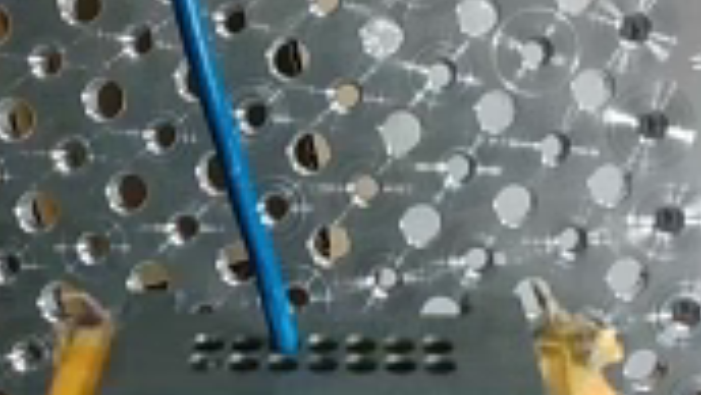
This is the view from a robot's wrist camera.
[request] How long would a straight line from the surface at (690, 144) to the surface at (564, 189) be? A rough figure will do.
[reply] Approx. 3 centimetres
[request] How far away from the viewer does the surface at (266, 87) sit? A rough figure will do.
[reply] Approx. 27 centimetres
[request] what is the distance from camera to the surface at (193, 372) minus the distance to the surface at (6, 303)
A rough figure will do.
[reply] Approx. -16 centimetres
